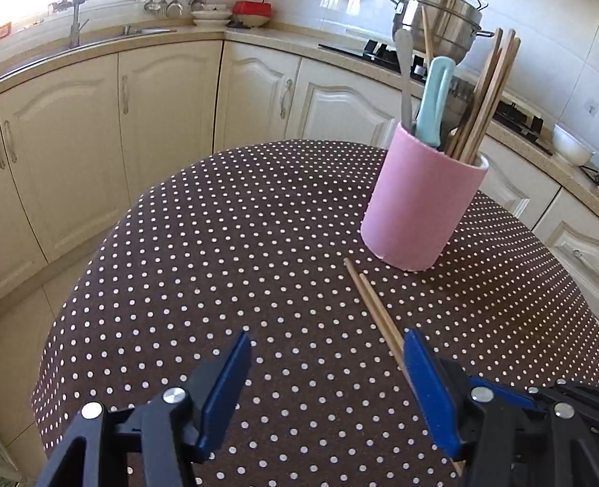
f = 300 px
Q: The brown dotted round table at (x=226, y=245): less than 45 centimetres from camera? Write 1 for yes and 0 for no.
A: 1
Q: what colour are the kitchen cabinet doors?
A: The cabinet doors are cream.
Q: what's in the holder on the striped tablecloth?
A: The tablecloth is polka-dotted, not striped, and the holder on it has chopsticks and other utensils in it.
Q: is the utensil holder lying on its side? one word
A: No
